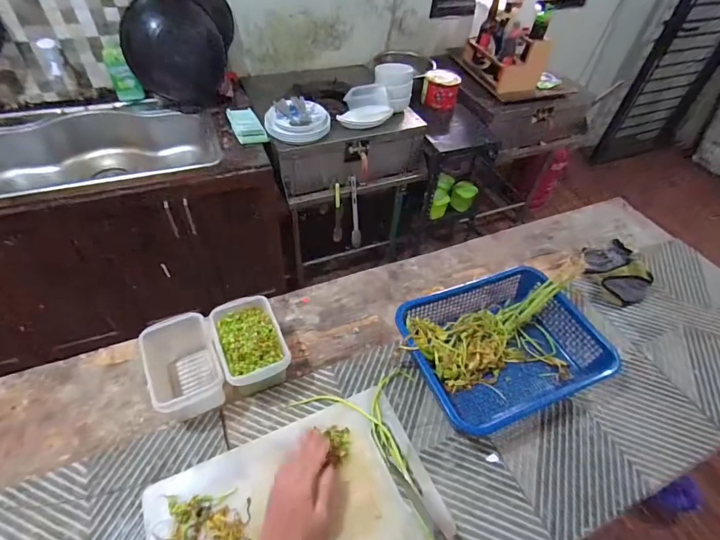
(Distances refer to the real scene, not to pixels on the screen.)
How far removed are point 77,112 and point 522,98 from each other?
175.4 cm

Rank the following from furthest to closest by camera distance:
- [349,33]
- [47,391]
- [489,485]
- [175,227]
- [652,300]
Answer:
[349,33] → [175,227] → [652,300] → [47,391] → [489,485]

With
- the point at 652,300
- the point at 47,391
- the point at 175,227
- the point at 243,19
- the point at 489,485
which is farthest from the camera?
the point at 243,19

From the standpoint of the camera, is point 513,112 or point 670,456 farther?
point 513,112

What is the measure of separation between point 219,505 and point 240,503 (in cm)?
3.0

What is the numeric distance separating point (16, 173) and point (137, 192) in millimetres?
544

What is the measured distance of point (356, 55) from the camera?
67.86 inches

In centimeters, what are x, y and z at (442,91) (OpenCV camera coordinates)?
(34.6, -75.3, 164.0)

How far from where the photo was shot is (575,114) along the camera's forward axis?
164.3 centimetres

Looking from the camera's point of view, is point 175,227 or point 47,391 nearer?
point 47,391

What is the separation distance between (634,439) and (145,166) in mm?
1834

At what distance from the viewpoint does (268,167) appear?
1.348 m

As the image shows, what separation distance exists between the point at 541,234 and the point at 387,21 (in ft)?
4.164

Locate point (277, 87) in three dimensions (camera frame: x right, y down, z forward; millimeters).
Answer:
(-329, -732, 1563)

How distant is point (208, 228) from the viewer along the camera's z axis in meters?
1.323

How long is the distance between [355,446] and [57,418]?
0.498m

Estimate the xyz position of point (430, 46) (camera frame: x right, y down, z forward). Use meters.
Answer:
(0.325, -1.038, 1.804)

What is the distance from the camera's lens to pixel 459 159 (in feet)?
5.460

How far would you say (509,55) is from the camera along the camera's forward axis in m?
1.524

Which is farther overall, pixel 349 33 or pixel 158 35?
pixel 349 33

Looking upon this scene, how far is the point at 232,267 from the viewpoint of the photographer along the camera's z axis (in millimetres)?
1438

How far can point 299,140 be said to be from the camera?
1383 millimetres

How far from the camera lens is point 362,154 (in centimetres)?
143.1
